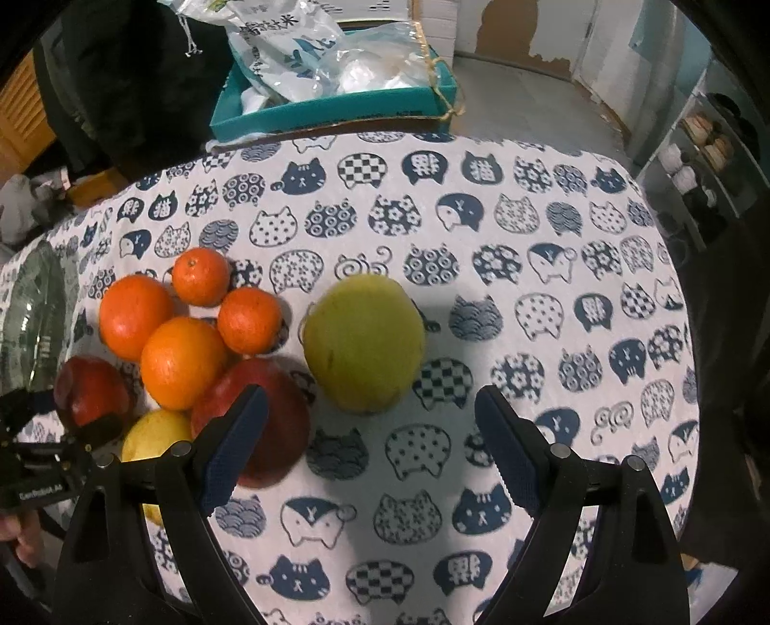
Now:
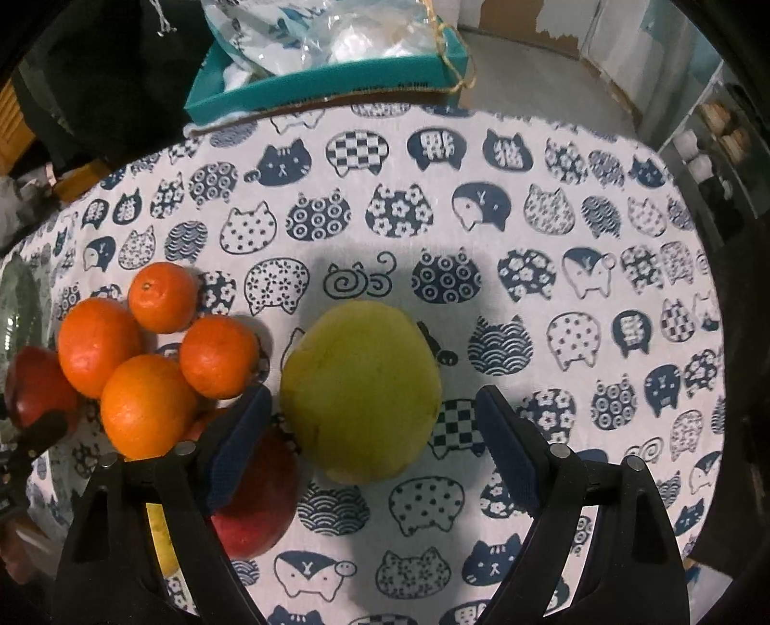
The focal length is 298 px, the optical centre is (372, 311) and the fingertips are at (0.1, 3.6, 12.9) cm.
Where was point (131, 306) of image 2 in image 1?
[173, 281]
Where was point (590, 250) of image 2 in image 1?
[553, 245]
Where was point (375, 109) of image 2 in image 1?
[376, 136]
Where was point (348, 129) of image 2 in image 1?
[355, 151]
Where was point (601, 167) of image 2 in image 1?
[564, 178]
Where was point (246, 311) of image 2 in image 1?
[270, 291]
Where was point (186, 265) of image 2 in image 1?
[220, 253]
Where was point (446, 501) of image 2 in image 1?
[435, 448]
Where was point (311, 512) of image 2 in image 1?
[317, 456]
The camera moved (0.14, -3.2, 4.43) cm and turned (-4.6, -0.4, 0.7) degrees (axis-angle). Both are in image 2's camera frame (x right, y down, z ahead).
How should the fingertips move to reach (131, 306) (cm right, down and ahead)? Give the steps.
In image 1: (173, 281)
Lens distortion: too large to triangulate
Estimated depth ≈ 13.6 cm
Right of the camera ≈ -14.5 cm
Down from the camera ≈ -0.3 cm
Offset = (right, down, depth) - fingertips = (-14.5, -0.3, 13.6) - (0.1, 3.6, 12.9) = (-14.6, -3.9, 0.7) cm
Would the fingertips close on that exact spot? no
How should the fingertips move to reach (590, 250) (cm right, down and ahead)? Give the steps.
In image 1: (553, 245)
Lens distortion: large, but it has little effect on this depth
Without the rotation = (553, 245) rotated by (4.6, 0.4, -0.7) degrees = (559, 217)
Shift in y = 217 - 250 = -33 px
Pixels from centre = 217 - 311 = -94 px
Depth = (focal length * move down - pixels from centre * move ahead) / shift = (298 * (-3.2) - (-94) * 4.43) / (-33) = (-953.6 - (-416.42)) / (-33) = -537.18 / (-33) = 16.3 cm
Right of the camera ≈ 15.2 cm
Down from the camera ≈ -4.2 cm
Offset = (right, down, depth) - fingertips = (15.2, -4.2, 16.3) - (0.1, 3.6, 12.9) = (15.1, -7.8, 3.4) cm
Would the fingertips close on that exact spot? no
